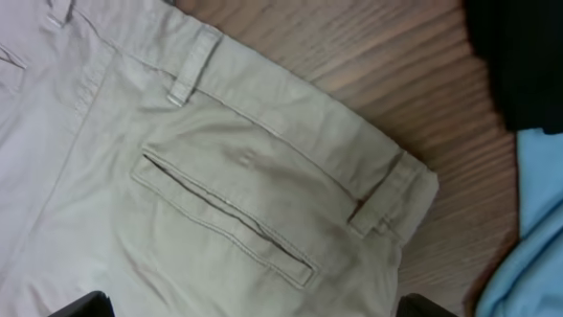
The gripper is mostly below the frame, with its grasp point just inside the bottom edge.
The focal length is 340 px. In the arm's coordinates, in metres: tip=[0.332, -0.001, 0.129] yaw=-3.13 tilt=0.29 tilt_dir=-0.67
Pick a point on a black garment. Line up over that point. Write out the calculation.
Black garment: pixel (530, 35)
Where the gripper would land: (302, 189)
Offset right in the picture ~ 0.106 m
Offset up in the picture ~ 0.088 m
Picture right, in the arm's axes = (cos(yaw), sin(yaw)) = (cos(-3.13), sin(-3.13)) = (-1.000, -0.012)
Picture up, in the arm's axes = (-sin(yaw), cos(yaw)) = (0.012, -1.000)
Move = offset right * picture right + offset up * picture up = 0.106 * (-1.000, -0.012) + 0.088 * (0.012, -1.000) = (-0.105, -0.089) m
Goal = tip + move = (0.332, -0.001) + (-0.105, -0.089) = (0.227, -0.090) m
Length of the move = sqrt((-0.105)**2 + (-0.089)**2) = 0.138 m
Lined up before moving (within 0.02 m)? 0.138 >= 0.02, so no
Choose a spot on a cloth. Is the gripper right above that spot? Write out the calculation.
Cloth: pixel (150, 174)
Where the gripper would land: (302, 189)
Offset right in the picture ~ -0.114 m
Offset up in the picture ~ 0.004 m
Picture right, in the arm's axes = (cos(yaw), sin(yaw)) = (cos(-3.13), sin(-3.13)) = (-1.000, -0.012)
Picture up, in the arm's axes = (-sin(yaw), cos(yaw)) = (0.012, -1.000)
Move = offset right * picture right + offset up * picture up = -0.114 * (-1.000, -0.012) + 0.004 * (0.012, -1.000) = (0.114, -0.003) m
Goal = tip + move = (0.332, -0.001) + (0.114, -0.003) = (0.446, -0.004) m
Length of the move = sqrt(0.114**2 + (-0.003)**2) = 0.114 m
Lined up (within 0.02 m)? 0.114 >= 0.02, so no
